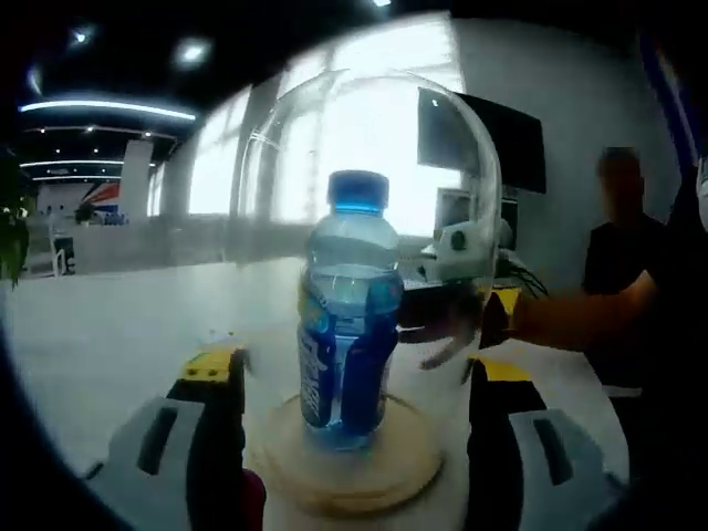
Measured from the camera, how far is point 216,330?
33.4 cm

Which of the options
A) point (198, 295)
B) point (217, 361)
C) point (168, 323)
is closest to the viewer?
point (217, 361)

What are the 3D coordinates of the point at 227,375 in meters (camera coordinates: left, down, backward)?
(0.054, 0.048, -0.075)

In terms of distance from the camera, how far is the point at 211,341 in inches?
11.64

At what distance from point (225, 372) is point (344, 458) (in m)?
0.129

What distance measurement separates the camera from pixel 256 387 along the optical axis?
216 mm

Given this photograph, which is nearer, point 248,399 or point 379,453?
point 379,453

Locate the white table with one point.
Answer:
[100,344]

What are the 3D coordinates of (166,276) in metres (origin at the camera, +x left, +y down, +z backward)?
(0.641, 0.064, -0.581)

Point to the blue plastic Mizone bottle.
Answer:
(346, 321)

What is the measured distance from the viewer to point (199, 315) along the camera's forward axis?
0.370m

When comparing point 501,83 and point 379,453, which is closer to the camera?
point 379,453

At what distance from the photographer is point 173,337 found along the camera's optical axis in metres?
0.269

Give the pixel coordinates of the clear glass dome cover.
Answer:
(371, 221)

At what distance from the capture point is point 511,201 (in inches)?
33.05

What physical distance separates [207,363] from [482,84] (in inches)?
66.66

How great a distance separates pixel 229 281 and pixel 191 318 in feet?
0.997

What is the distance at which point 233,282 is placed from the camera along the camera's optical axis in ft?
2.101

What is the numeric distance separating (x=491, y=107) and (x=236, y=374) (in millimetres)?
1198

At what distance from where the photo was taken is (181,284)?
1.734 ft
